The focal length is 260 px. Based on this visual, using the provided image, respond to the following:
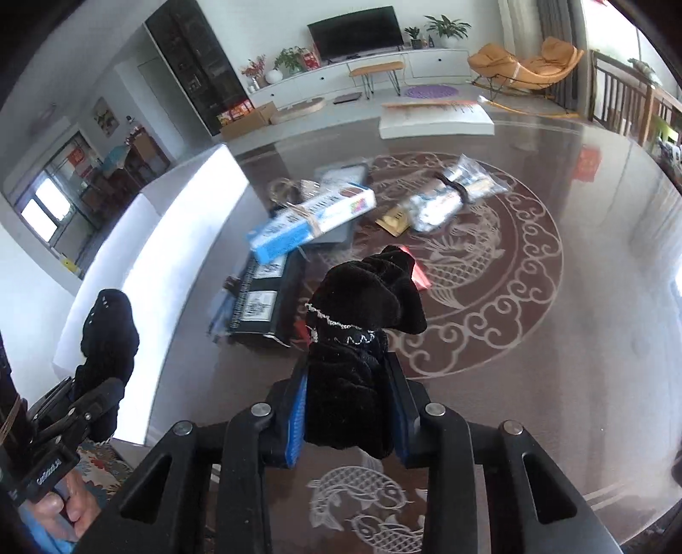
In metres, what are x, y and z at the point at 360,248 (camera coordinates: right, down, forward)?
(0.017, -0.048, 0.284)

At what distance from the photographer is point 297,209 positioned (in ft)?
0.892

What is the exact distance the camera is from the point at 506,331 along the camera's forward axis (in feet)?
0.625

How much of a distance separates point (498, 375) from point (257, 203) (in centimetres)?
41.5

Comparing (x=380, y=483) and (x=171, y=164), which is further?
(x=171, y=164)

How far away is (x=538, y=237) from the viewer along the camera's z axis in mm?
224

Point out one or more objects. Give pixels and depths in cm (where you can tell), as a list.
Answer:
- blue carton (310, 217): 25.3 cm
- red packet (415, 272)
- dark patterned table (554, 341): 17.0 cm
- black box (264, 298): 23.7 cm
- clear plastic bag (451, 196)
- flat white box (434, 116): 37.3 cm

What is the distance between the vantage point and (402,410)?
0.076m

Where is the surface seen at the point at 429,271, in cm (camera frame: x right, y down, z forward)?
(8.2, -2.1, 24.5)

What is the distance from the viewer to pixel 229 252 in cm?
35.8

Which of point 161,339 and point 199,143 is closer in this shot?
point 161,339

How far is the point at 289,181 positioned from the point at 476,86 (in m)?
2.624

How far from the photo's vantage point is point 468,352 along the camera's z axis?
0.635 feet

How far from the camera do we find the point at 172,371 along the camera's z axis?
0.273m

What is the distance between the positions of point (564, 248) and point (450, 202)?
141mm

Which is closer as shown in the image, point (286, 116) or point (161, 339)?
point (161, 339)

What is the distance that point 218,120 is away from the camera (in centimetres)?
258.9

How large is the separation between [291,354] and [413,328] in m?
0.144
